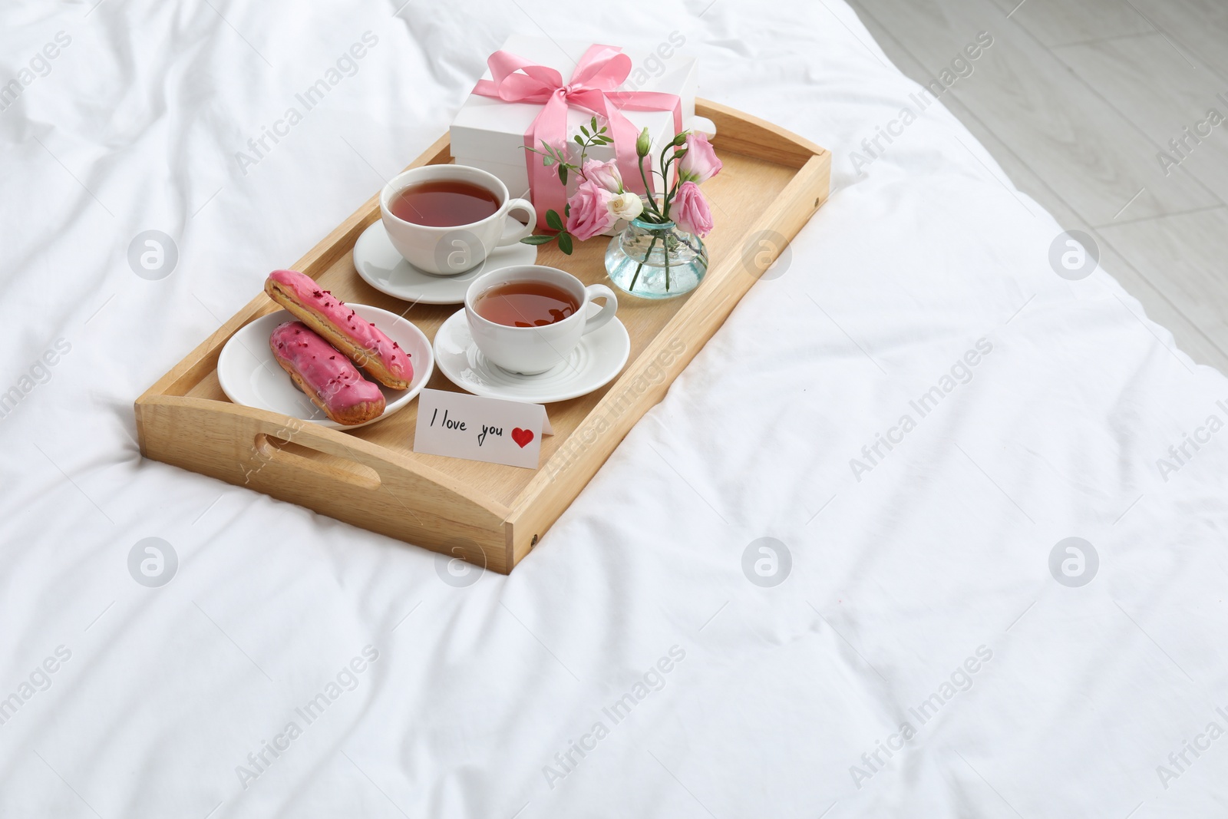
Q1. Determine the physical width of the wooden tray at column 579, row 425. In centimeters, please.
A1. 25.6

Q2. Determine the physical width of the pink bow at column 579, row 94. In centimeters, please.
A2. 14.8

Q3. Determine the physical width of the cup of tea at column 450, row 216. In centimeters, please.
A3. 8.2

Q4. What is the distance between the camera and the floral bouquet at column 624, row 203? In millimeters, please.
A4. 1178

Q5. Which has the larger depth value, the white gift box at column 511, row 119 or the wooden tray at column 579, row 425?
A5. white gift box

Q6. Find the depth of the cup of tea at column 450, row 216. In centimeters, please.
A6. 121.0

